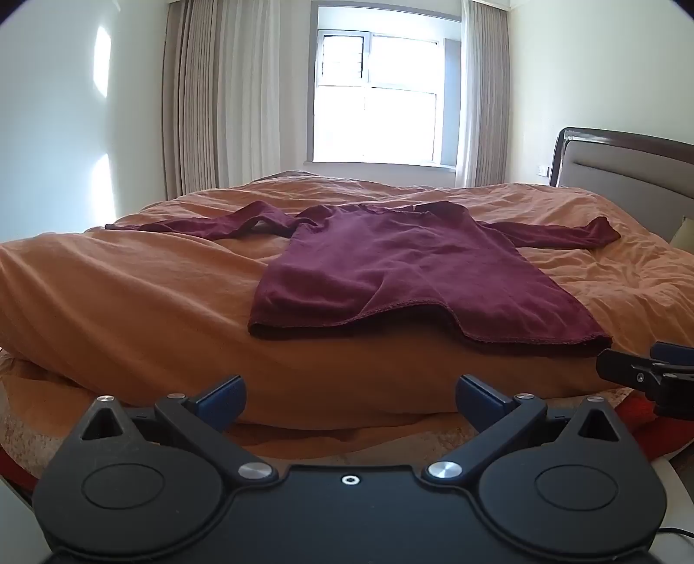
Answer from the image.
- What's the camera's distance to the point at [476, 86] in m? Roughly is fine. Just the number.
= 2.4
- What's the camera's distance to the point at [437, 358] in m? Roughly is fine. Just the number.
= 0.3
- What's the camera's distance to the point at [433, 321] in m? Roughly is fine. Just the number.
= 0.3
- What's the camera's distance to the point at [249, 168] in m? Roughly is fine. Just the number.
= 2.7
- What's the camera's distance to the point at [217, 174] in m? Roughly is fine. Just the number.
= 2.7
- What's the camera's distance to the point at [424, 56] in m? Roughly is fine. Just the number.
= 2.9
